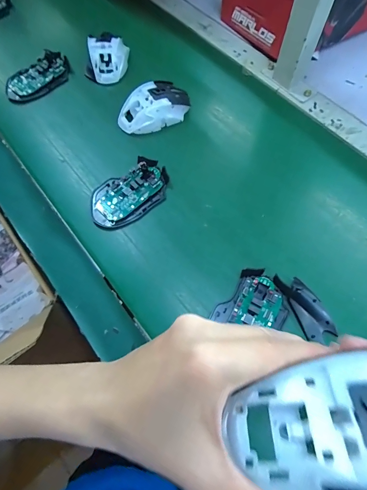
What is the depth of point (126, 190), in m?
0.385
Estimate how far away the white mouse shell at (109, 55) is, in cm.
49.6
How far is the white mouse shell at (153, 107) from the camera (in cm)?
44.9
